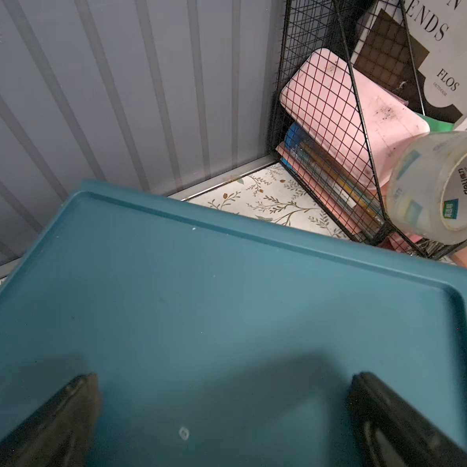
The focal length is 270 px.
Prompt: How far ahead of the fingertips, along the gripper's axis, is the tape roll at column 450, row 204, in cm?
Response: approx. 23.0 centimetres

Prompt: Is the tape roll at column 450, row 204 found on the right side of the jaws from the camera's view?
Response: yes

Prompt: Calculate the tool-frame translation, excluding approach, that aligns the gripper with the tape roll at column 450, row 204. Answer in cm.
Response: right: 27.1 centimetres, then down: 2.2 centimetres

